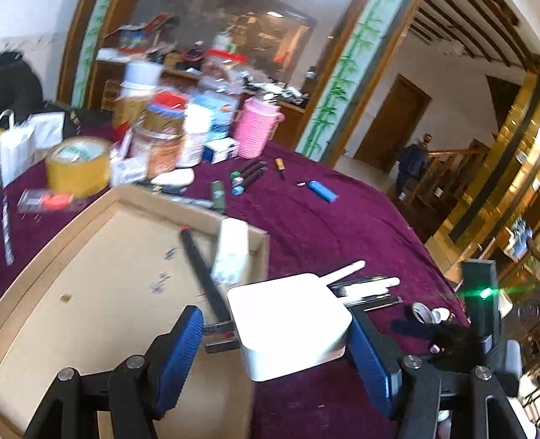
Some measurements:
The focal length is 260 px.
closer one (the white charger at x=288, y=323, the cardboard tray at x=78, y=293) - The white charger
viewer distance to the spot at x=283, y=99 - 1.238 m
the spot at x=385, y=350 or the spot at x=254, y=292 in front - The spot at x=385, y=350
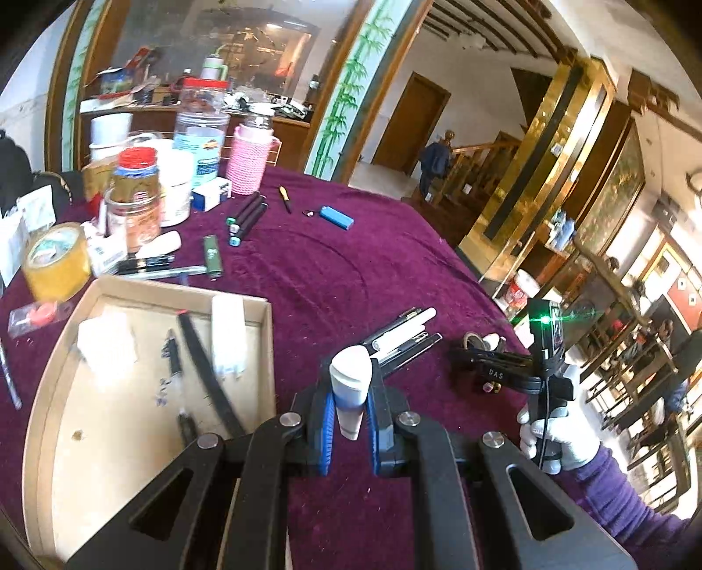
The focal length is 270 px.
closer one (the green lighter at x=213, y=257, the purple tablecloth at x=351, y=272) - The green lighter
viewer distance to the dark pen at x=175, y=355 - 0.207 m
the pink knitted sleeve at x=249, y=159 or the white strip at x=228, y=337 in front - The white strip
